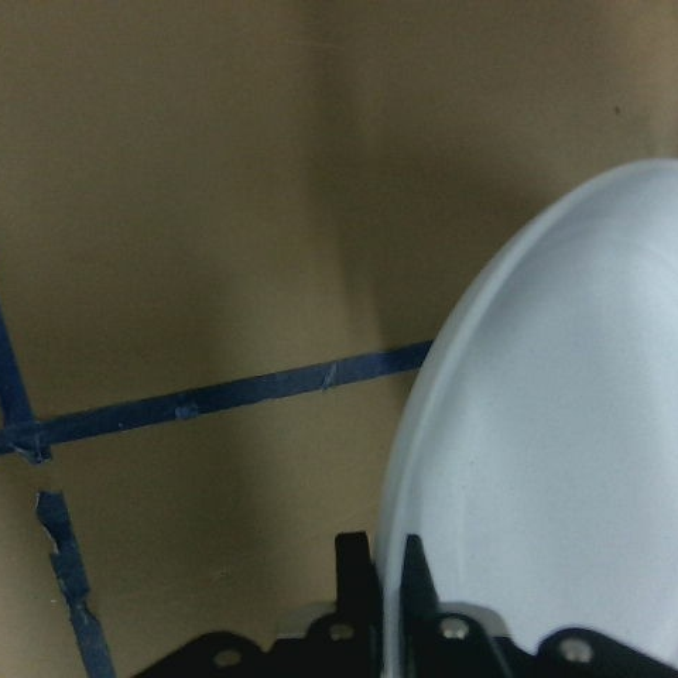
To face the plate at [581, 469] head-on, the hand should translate 2.7 inches to the right and 0.4 inches up.
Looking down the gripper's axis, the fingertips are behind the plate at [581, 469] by 2.1 inches.
